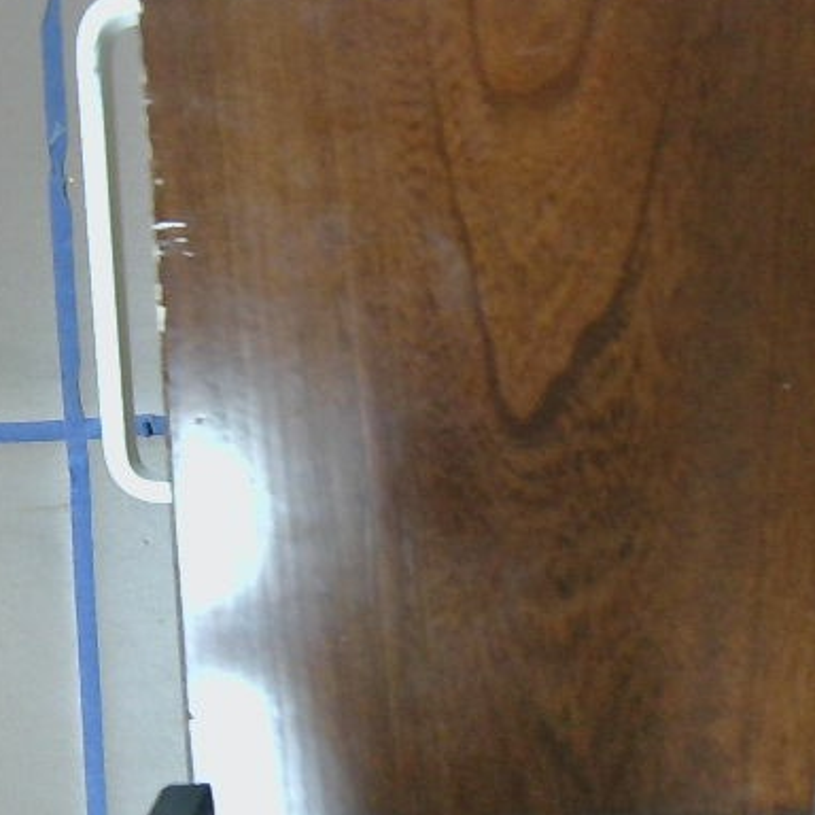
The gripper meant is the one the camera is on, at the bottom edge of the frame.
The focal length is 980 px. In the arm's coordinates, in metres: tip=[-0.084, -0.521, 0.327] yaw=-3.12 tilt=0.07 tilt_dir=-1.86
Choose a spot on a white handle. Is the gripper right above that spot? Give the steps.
White handle: at (113, 13)
Spot straight below the gripper: (470, 626)
Gap right in the picture ≈ -0.108 m
Gap up in the picture ≈ 0.191 m
Picture right, in the arm's axes = (cos(yaw), sin(yaw)) = (cos(-3.12), sin(-3.12)) = (-1.000, -0.022)
Picture up, in the arm's axes = (-sin(yaw), cos(yaw)) = (0.022, -1.000)
Move = gap right × picture right + gap up × picture up = -0.108 × (-1.000, -0.022) + 0.191 × (0.022, -1.000) = (0.112, -0.189) m
Target = tip + move = (-0.084, -0.521) + (0.112, -0.189) = (0.028, -0.710) m
Length of the move = √(0.112² + (-0.189)²) = 0.220 m
Lined up (within 0.02 m)? 0.220 ≥ 0.02, so no
